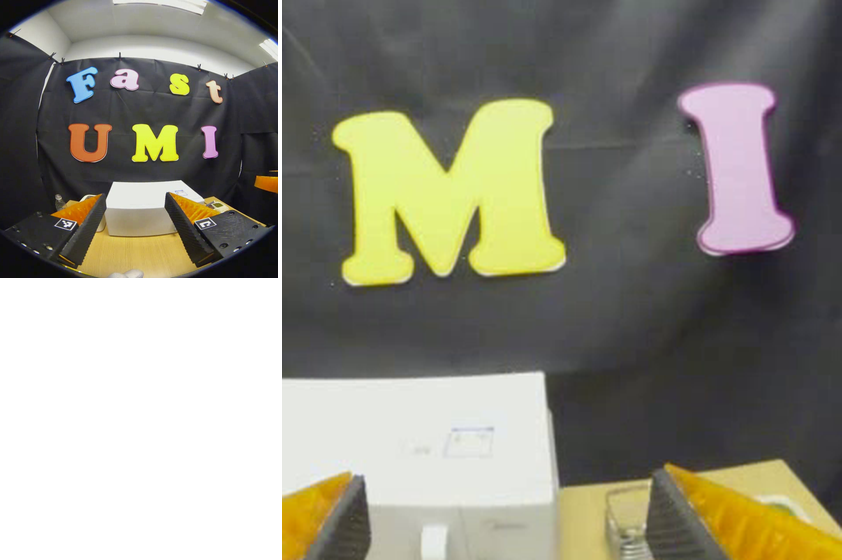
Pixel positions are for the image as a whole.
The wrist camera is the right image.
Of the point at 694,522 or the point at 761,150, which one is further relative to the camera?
the point at 761,150

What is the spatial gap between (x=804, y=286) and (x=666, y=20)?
1.810 feet

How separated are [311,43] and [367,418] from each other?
0.70 meters

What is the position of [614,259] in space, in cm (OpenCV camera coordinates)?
(8.3, -3.6, 88.7)

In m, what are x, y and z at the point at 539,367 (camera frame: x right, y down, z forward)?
(-0.034, 0.163, 0.911)

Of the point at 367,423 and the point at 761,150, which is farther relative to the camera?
the point at 761,150

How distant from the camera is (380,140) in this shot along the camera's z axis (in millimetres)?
851

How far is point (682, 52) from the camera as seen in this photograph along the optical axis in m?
0.84

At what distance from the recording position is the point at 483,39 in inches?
32.61

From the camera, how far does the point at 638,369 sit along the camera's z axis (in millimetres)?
914

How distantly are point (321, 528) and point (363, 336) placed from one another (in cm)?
83.0

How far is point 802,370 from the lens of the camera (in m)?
0.92

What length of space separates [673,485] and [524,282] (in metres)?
0.77

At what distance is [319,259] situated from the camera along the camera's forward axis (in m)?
0.85

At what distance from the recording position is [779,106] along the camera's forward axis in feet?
2.76

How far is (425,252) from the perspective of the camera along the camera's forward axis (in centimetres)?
88.8
